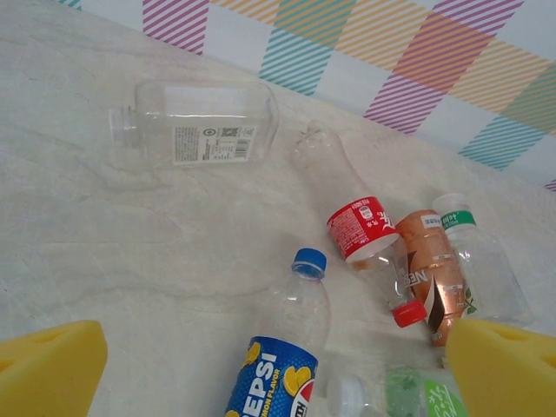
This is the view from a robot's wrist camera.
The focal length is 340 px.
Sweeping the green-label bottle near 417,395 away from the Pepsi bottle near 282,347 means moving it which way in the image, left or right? right
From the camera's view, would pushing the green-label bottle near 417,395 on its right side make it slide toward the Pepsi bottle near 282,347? yes
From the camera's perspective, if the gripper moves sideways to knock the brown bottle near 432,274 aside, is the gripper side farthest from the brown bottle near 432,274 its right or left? left
